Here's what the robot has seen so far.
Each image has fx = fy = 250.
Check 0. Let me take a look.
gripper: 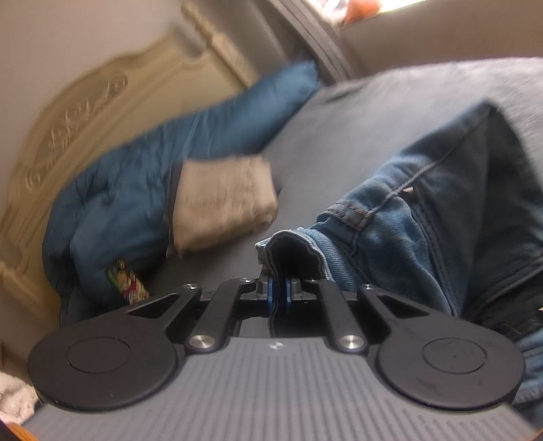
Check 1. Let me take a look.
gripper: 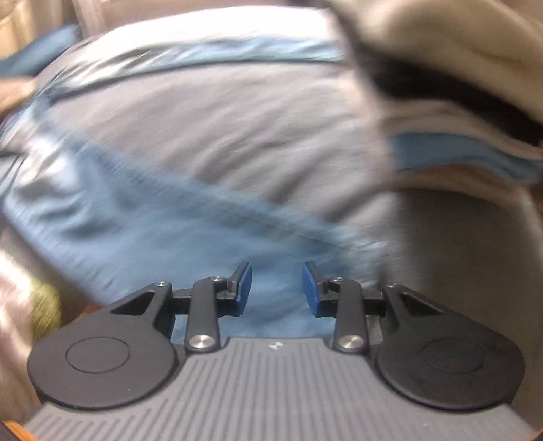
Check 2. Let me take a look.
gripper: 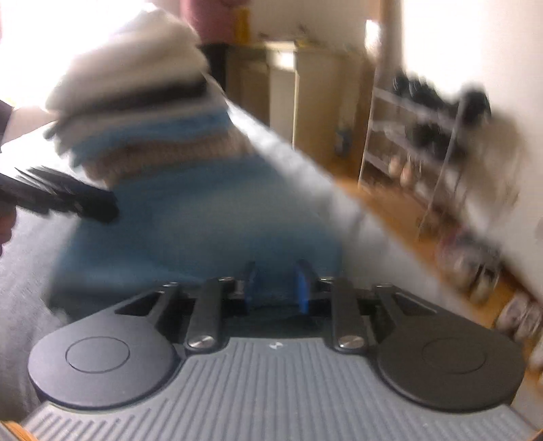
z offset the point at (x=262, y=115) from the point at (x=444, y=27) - 0.740 m
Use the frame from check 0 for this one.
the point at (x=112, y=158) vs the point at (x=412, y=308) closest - the point at (x=412, y=308)
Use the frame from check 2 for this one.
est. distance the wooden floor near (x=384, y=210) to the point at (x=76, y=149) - 1.108 m
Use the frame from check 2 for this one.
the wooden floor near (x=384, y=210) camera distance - 1.062 m
